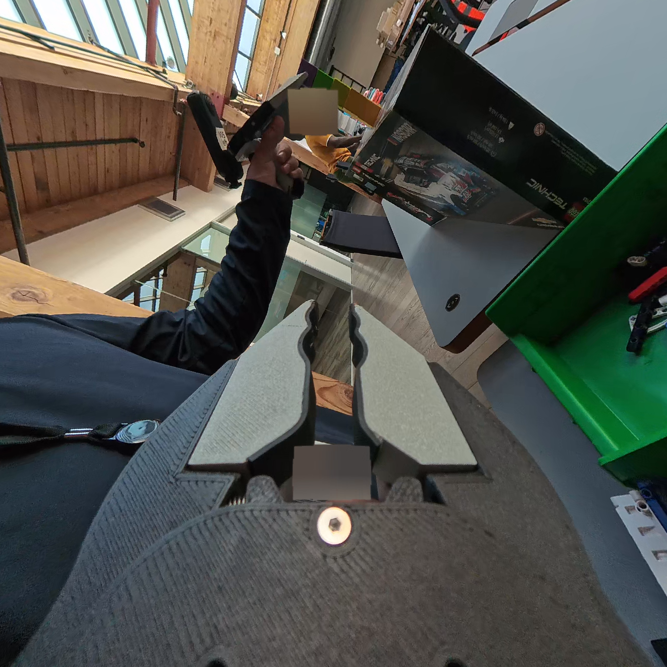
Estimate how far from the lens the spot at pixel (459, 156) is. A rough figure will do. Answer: about 30 centimetres
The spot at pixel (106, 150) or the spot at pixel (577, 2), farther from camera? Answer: the spot at pixel (106, 150)
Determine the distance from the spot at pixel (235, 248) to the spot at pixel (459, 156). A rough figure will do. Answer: about 35 centimetres
